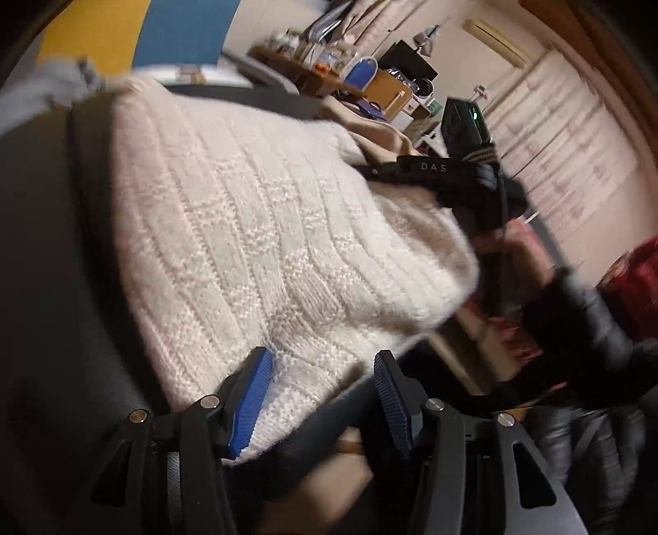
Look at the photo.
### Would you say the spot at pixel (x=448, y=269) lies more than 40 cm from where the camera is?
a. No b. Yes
a.

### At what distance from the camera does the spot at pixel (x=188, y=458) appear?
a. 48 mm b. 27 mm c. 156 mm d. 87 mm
a.

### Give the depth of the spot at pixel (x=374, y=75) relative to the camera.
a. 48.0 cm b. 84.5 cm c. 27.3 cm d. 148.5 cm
d.

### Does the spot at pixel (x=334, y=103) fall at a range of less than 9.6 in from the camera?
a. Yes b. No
b.

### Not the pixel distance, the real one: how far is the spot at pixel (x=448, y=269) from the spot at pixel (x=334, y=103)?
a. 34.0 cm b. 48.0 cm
b.

